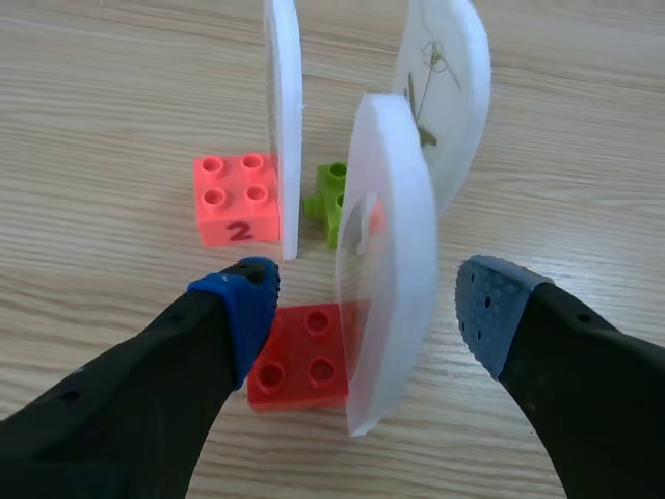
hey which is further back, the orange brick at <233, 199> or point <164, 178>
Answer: Point <164, 178> sits farther back.
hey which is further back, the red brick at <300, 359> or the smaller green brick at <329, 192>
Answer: The smaller green brick sits farther back.
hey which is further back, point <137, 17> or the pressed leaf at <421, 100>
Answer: Point <137, 17> sits farther back.
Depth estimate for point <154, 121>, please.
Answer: Roughly 19.7 cm from the viewpoint.
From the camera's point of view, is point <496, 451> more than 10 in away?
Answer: No.
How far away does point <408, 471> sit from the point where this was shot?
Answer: Depth: 13.8 cm.
